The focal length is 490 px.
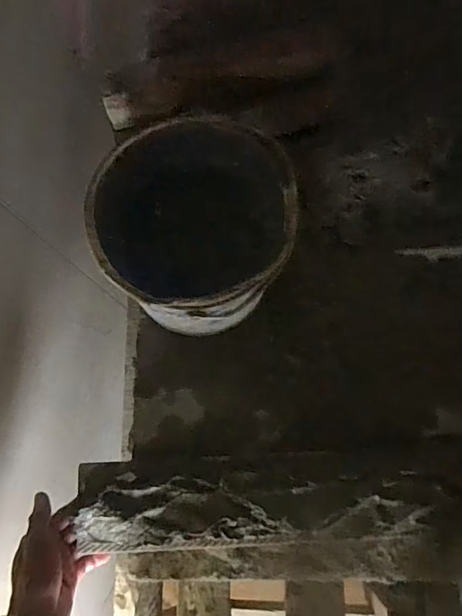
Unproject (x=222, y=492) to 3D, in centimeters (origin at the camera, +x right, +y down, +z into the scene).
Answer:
(-0.8, 19.5, 51.5)

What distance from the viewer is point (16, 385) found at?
525 millimetres

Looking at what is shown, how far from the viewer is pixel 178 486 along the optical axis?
51.4 cm

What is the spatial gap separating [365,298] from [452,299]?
0.333 ft

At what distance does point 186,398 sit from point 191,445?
0.172ft

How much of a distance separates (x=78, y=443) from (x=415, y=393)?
0.510 metres

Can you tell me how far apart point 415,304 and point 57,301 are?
1.467 ft

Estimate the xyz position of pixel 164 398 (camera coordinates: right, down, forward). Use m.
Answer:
(-0.076, 0.103, 0.554)

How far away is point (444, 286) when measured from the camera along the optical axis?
0.577 metres

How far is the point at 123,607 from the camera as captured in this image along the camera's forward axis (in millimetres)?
570

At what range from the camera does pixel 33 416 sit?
575 millimetres

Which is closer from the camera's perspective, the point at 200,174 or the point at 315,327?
the point at 200,174

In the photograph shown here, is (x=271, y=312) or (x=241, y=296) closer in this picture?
(x=241, y=296)

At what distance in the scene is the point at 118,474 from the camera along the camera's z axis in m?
0.514

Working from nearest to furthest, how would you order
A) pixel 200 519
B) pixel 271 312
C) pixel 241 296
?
1. pixel 241 296
2. pixel 200 519
3. pixel 271 312

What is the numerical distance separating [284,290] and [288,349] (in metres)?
0.069

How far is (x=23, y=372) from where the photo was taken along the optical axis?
535mm

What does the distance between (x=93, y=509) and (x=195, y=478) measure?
108 millimetres

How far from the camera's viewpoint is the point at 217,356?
1.834ft

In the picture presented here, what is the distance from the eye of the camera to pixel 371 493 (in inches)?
20.04

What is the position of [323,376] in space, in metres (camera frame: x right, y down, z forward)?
(0.105, 0.078, 0.553)

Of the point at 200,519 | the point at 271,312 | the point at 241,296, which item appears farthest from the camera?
the point at 271,312

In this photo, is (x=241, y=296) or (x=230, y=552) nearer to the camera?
(x=241, y=296)
